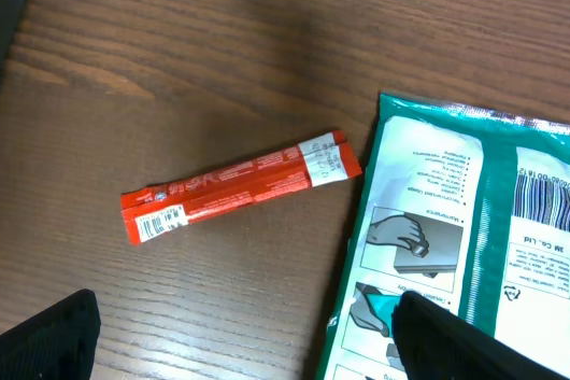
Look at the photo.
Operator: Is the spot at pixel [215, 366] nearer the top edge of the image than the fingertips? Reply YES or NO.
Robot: NO.
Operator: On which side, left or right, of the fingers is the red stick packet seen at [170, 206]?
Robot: left
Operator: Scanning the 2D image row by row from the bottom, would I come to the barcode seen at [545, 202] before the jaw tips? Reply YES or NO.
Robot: NO.
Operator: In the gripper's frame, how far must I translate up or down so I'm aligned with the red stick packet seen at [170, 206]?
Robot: The gripper should go 38 mm down.
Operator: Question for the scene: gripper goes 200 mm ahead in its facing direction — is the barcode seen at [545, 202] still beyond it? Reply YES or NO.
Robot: NO.
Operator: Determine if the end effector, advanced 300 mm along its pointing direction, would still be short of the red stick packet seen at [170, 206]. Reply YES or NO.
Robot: NO.
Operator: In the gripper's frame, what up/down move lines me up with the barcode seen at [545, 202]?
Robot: Move the gripper 26 mm down.
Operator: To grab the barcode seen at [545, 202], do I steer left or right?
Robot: It's right for the barcode seen at [545, 202].
